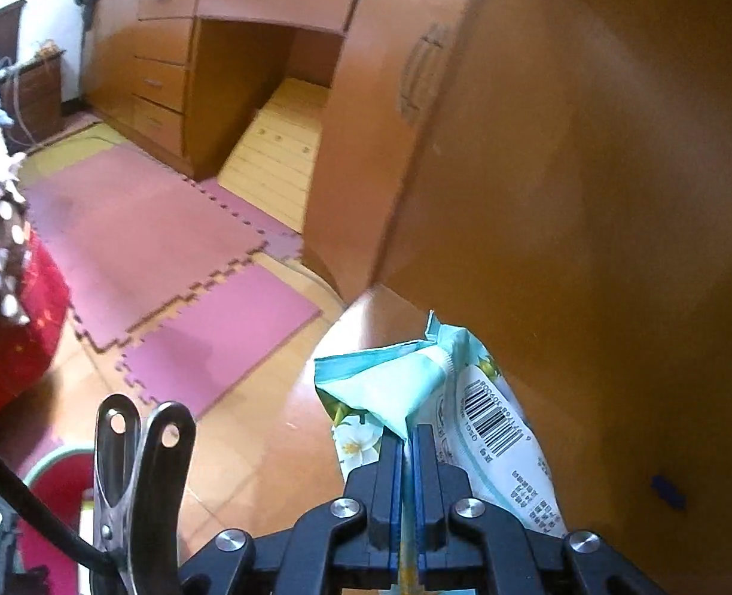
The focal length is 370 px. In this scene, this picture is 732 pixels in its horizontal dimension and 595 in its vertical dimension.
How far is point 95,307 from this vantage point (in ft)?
2.45

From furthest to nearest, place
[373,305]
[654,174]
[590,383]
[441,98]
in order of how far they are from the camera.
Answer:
1. [373,305]
2. [590,383]
3. [441,98]
4. [654,174]

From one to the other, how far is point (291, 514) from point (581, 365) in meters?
0.23

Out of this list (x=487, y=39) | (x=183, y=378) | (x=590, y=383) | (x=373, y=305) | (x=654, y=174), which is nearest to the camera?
(x=654, y=174)

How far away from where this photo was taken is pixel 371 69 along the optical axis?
1.869 feet

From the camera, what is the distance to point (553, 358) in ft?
0.84

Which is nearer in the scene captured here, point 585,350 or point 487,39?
point 487,39

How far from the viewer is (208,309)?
838 mm

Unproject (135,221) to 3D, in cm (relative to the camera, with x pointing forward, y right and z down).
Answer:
(98.8, -73.2, -25.5)

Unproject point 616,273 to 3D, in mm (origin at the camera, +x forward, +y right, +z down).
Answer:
(197, 159, -20)

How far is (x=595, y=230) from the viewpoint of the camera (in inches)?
7.68

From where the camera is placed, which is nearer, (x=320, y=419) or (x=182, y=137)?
(x=320, y=419)

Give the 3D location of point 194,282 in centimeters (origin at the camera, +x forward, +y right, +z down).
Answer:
(88.3, -44.3, -4.8)

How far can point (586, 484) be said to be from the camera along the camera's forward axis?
0.790 ft

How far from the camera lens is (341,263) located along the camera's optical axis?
811 millimetres

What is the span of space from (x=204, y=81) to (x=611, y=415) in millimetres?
1318

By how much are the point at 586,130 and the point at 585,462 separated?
261mm

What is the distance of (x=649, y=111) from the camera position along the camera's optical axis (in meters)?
0.14

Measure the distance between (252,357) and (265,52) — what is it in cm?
104.5

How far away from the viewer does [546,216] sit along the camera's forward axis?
0.21 m

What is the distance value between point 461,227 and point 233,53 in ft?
3.86

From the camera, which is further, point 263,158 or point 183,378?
point 263,158

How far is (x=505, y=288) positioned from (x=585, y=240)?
72 mm
